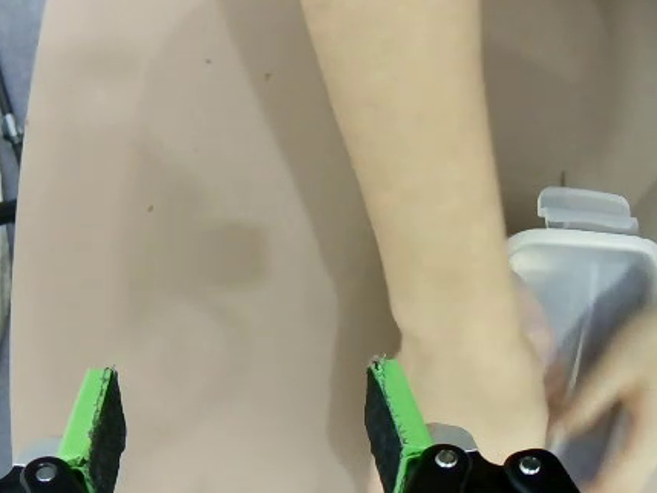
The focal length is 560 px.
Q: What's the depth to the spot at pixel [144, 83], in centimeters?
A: The depth is 28.3cm.
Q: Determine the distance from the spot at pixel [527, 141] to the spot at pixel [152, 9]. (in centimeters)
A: approx 23.3cm
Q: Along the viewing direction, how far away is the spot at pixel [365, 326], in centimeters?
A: The spot at pixel [365, 326] sits about 32.4cm away.
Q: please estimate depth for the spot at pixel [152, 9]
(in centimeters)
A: The spot at pixel [152, 9] sits about 27.7cm away.
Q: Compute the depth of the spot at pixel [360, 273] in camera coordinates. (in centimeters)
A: Depth: 31.9cm.
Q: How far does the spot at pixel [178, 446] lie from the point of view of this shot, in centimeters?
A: About 31.7cm.
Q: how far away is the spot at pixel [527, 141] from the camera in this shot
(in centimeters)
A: About 32.4cm from the camera.
